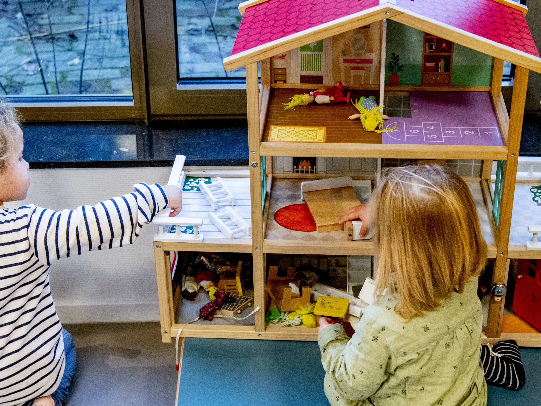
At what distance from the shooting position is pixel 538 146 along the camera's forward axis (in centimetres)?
177

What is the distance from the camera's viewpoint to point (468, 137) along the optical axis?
133 cm

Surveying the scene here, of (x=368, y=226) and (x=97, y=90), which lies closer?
(x=368, y=226)

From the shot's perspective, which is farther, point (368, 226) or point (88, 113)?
point (88, 113)

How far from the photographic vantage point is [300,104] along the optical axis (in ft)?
4.88

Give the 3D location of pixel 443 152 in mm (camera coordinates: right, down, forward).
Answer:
(311, -91, 1287)

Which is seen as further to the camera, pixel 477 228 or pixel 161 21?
pixel 161 21

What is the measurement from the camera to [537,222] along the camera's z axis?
1525 millimetres

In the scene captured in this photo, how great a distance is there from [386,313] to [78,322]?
1.11 meters

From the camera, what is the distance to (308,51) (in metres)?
1.55

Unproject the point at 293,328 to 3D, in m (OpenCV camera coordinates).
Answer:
(0.05, 0.28, 1.56)

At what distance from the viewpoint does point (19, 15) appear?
75.3 inches

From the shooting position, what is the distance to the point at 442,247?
1.15 meters

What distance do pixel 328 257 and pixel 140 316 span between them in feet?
1.97

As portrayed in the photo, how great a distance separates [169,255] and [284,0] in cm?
60

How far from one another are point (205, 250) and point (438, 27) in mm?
660

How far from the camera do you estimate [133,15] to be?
6.02 feet

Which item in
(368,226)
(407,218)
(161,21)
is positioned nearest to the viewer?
(407,218)

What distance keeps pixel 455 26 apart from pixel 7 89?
135 cm

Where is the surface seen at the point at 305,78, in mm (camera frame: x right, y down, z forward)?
(77, -277, 1579)

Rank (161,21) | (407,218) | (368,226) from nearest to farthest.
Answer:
1. (407,218)
2. (368,226)
3. (161,21)

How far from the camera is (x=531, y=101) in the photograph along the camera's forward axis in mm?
1923

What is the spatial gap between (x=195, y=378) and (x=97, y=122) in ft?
2.84
